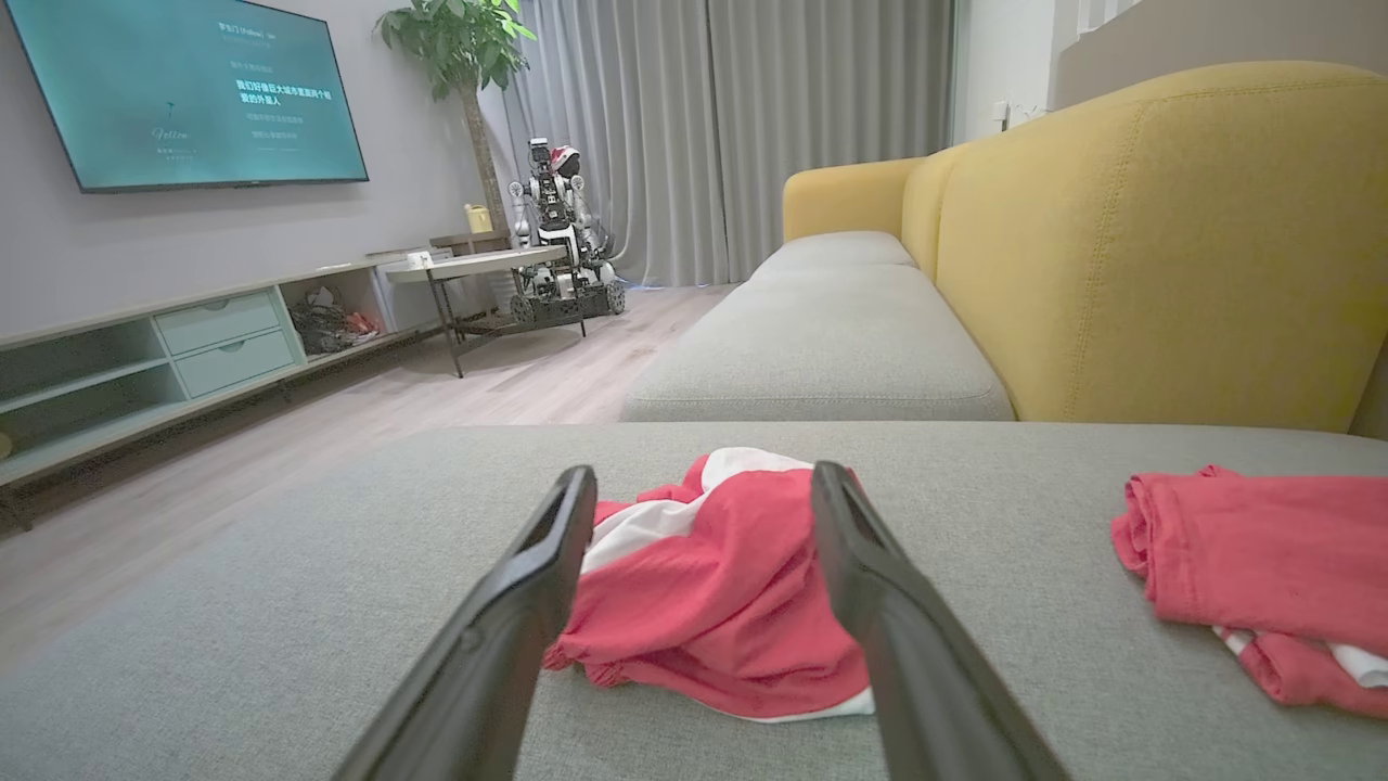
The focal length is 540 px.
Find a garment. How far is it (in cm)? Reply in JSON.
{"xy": [701, 622], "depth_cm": 24.2}
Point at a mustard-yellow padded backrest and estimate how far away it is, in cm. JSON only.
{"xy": [1164, 272], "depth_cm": 51.8}
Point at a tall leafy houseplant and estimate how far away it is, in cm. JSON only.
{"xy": [460, 34], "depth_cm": 308.0}
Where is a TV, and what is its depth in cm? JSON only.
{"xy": [190, 85], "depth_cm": 196.8}
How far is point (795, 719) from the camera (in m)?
0.240
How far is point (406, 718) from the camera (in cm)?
6.1
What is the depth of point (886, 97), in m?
3.336
